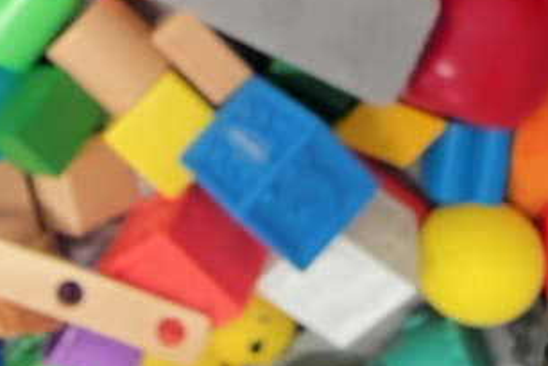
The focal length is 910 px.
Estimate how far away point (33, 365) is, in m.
0.45
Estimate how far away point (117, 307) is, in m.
0.42
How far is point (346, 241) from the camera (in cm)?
40.9
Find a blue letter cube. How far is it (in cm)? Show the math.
Pixel: (269, 158)
Endpoints: (217, 115), (344, 228)
Size in the image = √((344 - 217)² + (228 - 115)²) = 170 px
Real size ≈ 7.5 cm
Depth = focal length · real size / size in the image = 910 · 7.5 / 170 = 40.1 cm
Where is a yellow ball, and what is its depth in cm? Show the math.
Pixel: (484, 255)
Endpoints: (421, 265), (543, 265)
Size in the image = 543 - 421 = 122 px
Real size ≈ 5.7 cm
Depth = focal length · real size / size in the image = 910 · 5.7 / 122 = 42.5 cm
